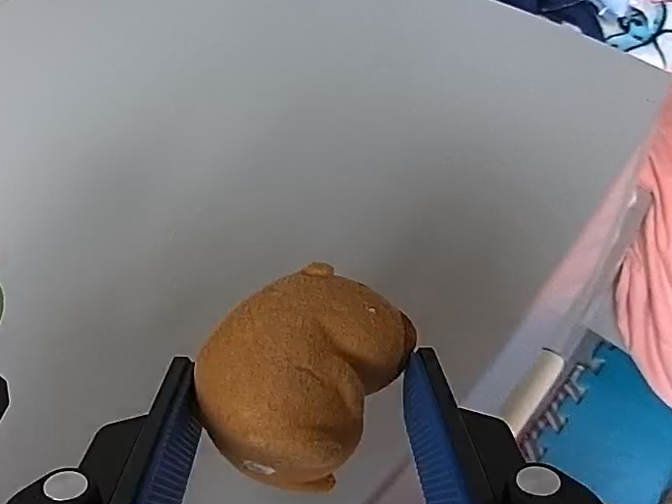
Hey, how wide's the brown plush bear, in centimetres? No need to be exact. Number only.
3

